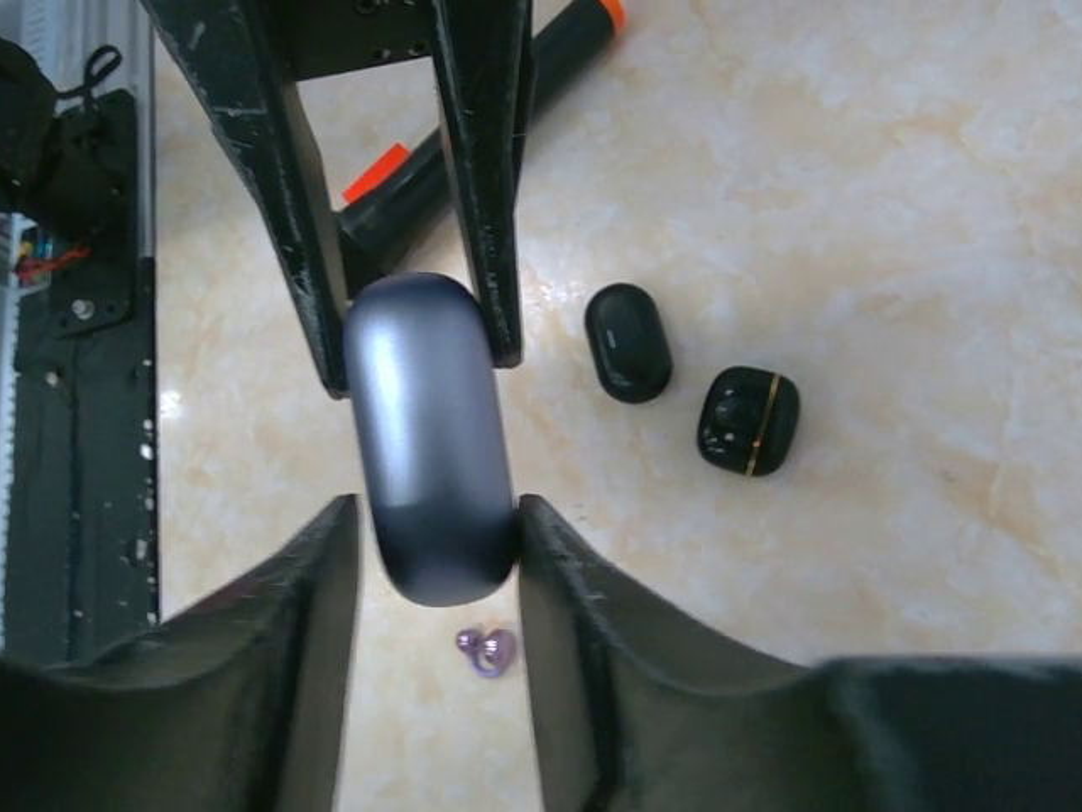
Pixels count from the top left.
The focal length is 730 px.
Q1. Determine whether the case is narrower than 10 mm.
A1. No

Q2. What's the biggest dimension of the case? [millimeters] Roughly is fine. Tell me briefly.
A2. Best guess, 59 mm.

